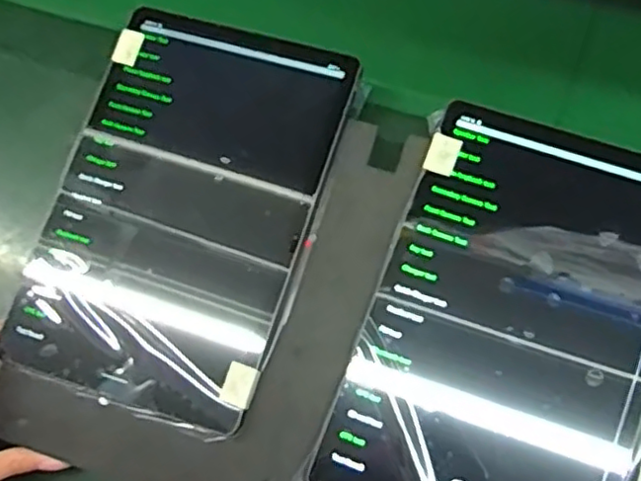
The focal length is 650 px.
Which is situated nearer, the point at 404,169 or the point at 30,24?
the point at 404,169

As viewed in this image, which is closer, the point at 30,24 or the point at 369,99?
the point at 369,99

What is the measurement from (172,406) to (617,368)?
0.264m

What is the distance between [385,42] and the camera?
1.718ft

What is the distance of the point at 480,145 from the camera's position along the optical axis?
41.3 centimetres

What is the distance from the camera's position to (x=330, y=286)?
40.7cm

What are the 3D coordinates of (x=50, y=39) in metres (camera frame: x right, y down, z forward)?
(-0.198, -0.148, 0.521)

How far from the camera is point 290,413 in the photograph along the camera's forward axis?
0.385 metres

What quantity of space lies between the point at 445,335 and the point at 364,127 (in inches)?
5.87

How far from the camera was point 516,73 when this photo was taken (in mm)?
486

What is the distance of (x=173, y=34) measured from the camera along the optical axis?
18.59 inches

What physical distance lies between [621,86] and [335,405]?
306 millimetres

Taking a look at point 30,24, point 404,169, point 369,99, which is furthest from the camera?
point 30,24

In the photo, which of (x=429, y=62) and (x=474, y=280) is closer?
(x=474, y=280)

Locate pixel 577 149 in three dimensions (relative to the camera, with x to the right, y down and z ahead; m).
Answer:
(0.160, -0.056, 0.400)

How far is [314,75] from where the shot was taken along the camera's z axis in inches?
17.50

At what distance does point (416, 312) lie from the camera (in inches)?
15.31

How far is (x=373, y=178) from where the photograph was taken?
428 mm

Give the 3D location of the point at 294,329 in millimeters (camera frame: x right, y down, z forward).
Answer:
(-15, 55, 402)

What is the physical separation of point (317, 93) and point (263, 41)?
0.053 metres

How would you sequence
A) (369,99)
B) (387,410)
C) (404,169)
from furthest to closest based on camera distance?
(369,99), (404,169), (387,410)

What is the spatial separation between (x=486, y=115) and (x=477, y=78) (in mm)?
85

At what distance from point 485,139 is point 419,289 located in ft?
0.348
